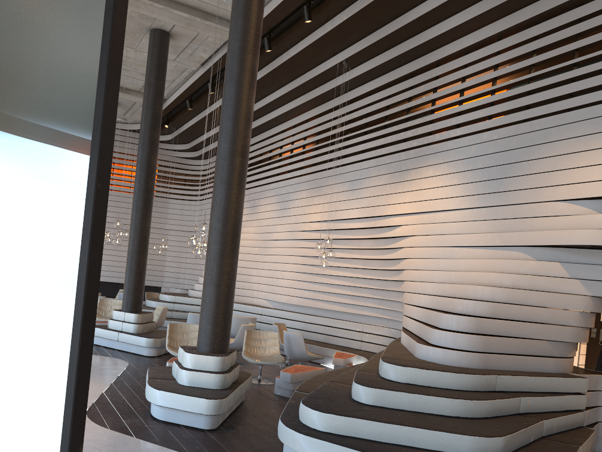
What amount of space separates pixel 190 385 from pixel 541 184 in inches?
188

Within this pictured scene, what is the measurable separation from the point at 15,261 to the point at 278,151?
474 inches

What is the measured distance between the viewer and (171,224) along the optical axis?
18075mm

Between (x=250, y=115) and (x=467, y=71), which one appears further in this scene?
(x=467, y=71)

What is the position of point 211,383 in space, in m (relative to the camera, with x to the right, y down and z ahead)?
(-0.97, 1.71, 5.59)

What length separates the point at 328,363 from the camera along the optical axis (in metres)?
10.2

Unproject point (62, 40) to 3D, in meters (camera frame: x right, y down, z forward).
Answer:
(-0.62, -0.48, 1.41)

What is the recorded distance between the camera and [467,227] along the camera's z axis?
7409 mm

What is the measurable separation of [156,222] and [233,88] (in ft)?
41.3

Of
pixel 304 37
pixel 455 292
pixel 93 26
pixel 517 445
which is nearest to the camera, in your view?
pixel 93 26

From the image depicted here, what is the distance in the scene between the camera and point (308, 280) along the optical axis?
37.0 feet

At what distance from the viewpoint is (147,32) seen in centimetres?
1041

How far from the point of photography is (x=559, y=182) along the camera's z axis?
20.7 ft

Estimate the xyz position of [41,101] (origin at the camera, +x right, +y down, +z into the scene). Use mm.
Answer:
(-675, -320, 1404)

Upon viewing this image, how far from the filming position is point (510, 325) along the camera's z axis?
18.8 feet

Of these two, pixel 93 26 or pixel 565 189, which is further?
pixel 565 189

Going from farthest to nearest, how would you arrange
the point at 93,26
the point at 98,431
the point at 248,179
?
the point at 248,179 → the point at 98,431 → the point at 93,26

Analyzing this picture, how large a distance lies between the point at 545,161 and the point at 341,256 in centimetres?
468

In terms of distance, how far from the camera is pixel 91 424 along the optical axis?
502 centimetres

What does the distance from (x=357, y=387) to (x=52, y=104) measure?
4070 millimetres

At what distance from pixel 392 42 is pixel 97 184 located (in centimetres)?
828

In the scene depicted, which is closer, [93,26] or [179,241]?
[93,26]

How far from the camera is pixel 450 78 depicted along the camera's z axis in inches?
327
